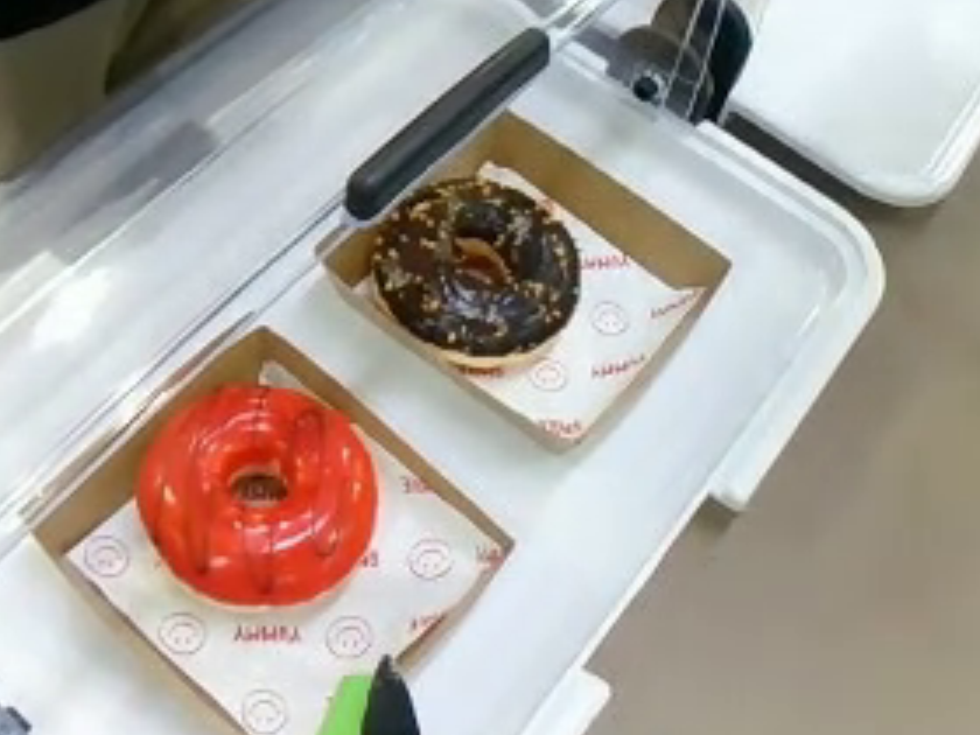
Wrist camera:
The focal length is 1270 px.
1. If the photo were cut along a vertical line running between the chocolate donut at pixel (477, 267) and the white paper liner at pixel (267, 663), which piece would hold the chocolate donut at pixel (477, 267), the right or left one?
right
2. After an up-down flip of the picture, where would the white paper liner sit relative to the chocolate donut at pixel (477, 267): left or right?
left
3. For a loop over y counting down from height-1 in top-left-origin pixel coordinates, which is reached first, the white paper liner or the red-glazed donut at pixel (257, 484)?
the white paper liner
